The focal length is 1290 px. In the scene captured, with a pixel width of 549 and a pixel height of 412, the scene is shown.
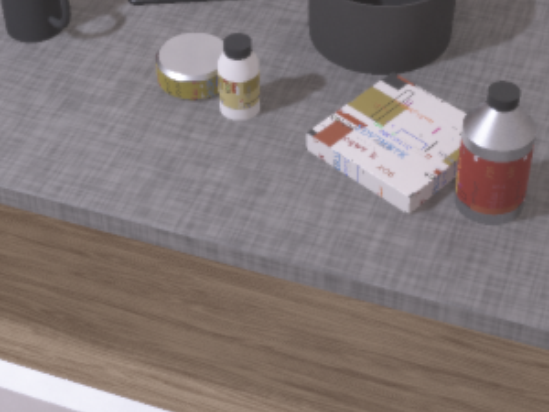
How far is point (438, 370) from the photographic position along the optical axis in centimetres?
221.7

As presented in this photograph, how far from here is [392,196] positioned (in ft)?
4.243

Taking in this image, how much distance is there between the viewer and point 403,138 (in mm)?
1334

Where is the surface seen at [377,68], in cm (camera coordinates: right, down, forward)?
(11.5, -15.3, 143.9)

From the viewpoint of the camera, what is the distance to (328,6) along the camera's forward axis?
1410 mm

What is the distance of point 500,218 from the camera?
4.177 ft

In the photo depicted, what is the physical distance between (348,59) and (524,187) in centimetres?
28.1

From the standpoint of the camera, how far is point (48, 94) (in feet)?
4.691

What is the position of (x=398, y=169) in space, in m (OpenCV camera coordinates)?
(0.124, -0.037, 1.301)

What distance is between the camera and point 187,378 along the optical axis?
221.1 centimetres

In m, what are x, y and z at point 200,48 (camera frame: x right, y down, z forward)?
(-0.082, -0.175, 1.428)

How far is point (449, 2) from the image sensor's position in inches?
55.88

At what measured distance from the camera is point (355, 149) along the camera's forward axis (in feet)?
4.340
